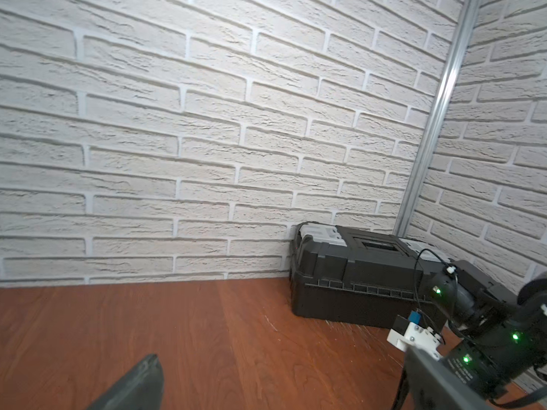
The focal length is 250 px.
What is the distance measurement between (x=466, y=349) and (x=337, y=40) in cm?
67.2

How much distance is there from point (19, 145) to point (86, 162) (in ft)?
0.345

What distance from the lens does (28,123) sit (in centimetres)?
51.3

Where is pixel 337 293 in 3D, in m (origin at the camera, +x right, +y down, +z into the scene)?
(0.151, 0.197, 0.584)

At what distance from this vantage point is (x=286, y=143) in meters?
0.689

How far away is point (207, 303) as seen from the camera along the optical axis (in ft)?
1.979

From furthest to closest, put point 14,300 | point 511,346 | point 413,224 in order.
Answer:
point 413,224, point 14,300, point 511,346

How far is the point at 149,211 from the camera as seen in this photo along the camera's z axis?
0.631m

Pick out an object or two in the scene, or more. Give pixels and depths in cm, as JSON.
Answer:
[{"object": "black toolbox", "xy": [353, 272], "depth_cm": 57.3}]

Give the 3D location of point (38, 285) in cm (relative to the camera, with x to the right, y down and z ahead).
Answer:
(-52.5, 17.1, 58.8)

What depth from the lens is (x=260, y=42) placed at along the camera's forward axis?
60.1 cm

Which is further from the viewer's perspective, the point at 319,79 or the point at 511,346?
the point at 319,79

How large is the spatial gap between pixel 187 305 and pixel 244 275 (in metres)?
0.201

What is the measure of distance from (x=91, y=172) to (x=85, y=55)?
213 mm

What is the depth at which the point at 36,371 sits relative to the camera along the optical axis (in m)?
0.400

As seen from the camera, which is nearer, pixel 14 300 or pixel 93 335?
pixel 93 335

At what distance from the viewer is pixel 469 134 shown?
0.711 metres

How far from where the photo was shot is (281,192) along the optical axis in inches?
28.46
